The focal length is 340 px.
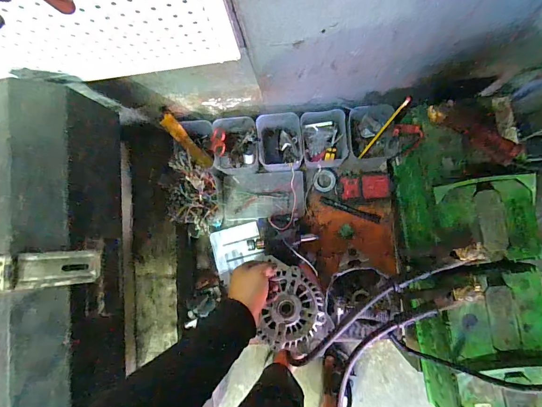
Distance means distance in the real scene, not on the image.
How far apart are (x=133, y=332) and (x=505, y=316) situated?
0.673 meters

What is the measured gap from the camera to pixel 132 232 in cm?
68.7

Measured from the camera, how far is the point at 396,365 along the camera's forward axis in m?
1.130

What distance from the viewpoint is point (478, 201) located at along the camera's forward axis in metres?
0.588

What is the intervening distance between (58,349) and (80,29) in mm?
352

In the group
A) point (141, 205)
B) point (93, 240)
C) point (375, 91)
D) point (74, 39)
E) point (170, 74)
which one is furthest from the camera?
point (141, 205)

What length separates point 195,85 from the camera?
58.2 cm

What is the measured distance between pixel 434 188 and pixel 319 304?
0.291 m

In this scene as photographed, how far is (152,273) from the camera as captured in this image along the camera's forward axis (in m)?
0.679

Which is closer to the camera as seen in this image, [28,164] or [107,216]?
[28,164]

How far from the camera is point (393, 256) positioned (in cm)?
70.4

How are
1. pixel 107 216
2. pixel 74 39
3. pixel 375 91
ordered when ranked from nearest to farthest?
pixel 74 39 → pixel 107 216 → pixel 375 91

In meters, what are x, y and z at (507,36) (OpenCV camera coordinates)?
(0.337, -0.237, 0.479)

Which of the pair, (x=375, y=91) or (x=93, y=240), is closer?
(x=93, y=240)

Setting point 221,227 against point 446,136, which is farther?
point 221,227

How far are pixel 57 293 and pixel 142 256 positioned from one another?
0.986 ft

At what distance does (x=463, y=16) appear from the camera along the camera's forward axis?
0.424m

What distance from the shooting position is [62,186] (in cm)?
40.4

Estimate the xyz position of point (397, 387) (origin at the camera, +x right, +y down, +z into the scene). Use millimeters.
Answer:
(420, 613, 1121)

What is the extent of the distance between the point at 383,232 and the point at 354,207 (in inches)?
3.09

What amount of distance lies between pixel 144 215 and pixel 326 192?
38.5cm

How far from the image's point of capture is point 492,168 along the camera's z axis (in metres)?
0.573

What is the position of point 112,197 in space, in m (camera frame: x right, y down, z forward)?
(-0.228, -0.009, 0.483)
